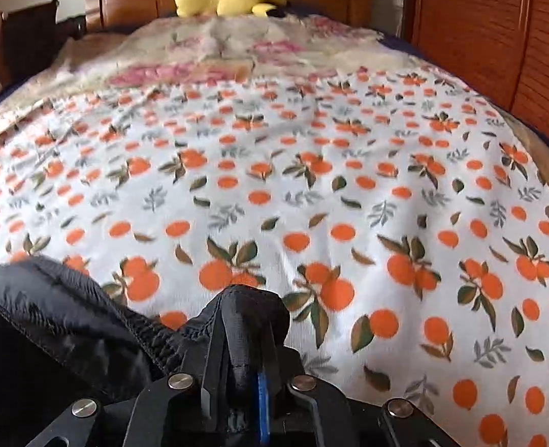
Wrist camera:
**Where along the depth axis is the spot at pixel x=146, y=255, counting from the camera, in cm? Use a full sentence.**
Relative to the camera, the spot at pixel x=146, y=255 sits at a depth of 24.0 cm.

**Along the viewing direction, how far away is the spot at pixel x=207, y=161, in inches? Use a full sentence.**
In camera coordinates, the spot at pixel x=207, y=161 has a depth of 13.6 in.

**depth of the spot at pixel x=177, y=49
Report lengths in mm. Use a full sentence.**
In this image, the depth of the spot at pixel x=177, y=49 is roughly 846 mm.

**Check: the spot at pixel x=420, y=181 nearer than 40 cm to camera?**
yes

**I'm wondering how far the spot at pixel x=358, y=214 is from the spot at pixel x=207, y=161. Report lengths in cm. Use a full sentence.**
The distance of the spot at pixel x=207, y=161 from the spot at pixel x=358, y=214 is about 17.4 cm.

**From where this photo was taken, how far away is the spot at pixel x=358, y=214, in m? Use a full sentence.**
Looking through the camera, the spot at pixel x=358, y=214 is about 0.277 m away.

